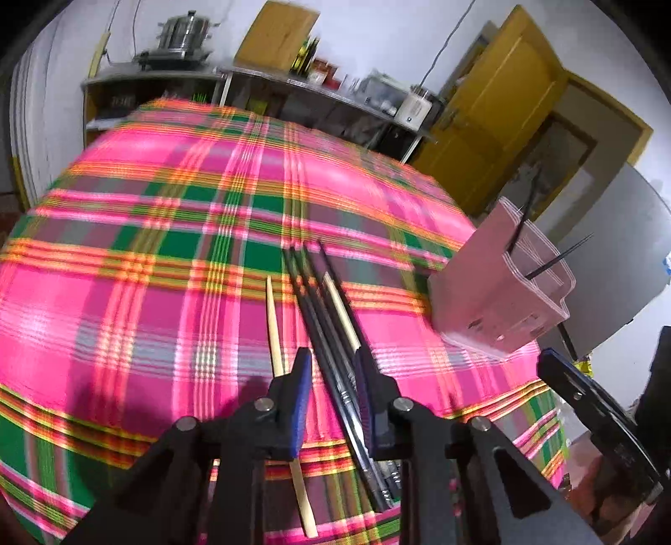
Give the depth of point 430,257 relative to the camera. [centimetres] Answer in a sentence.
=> Point 430,257 has a depth from the camera of 34.0 cm.
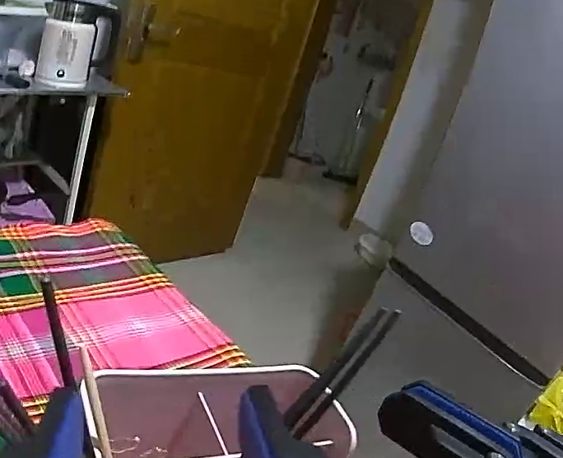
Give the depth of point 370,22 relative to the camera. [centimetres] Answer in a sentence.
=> Point 370,22 has a depth from the camera of 357.2 cm.
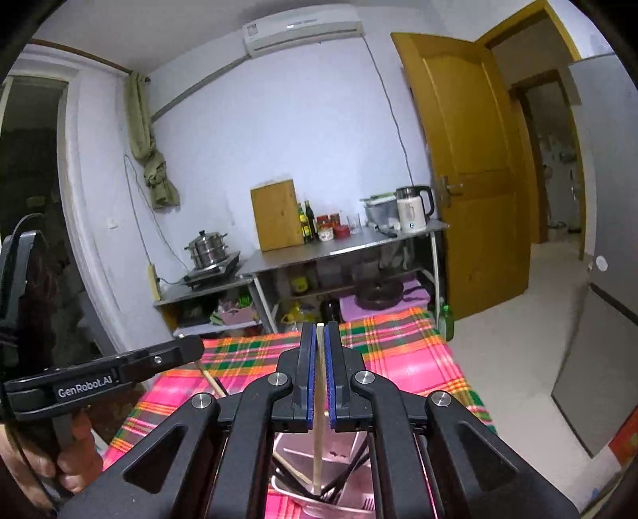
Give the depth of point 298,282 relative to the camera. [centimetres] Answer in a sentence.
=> Point 298,282 has a depth from the camera of 161.0 cm.
